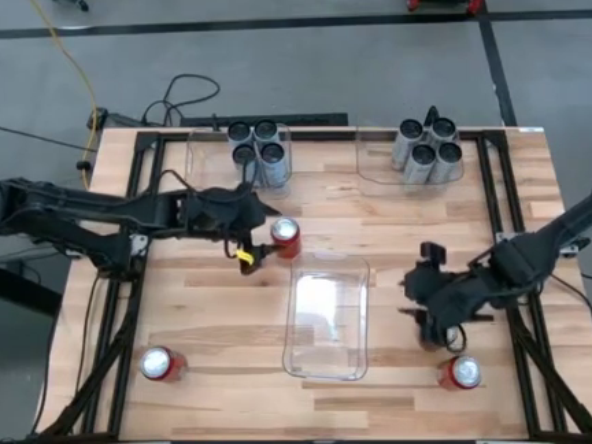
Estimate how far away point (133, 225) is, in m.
0.75
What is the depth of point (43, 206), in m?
0.67
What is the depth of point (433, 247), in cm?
79.4
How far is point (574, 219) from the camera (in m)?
0.65
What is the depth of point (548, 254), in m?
0.64
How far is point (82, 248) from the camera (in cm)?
84.3
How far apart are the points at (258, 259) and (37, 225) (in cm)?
38.4
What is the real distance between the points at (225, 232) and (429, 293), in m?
0.38
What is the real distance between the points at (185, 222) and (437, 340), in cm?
47.1
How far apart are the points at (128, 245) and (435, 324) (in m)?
0.64
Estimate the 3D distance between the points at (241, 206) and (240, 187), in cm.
7.6
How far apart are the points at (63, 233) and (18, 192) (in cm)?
11.2
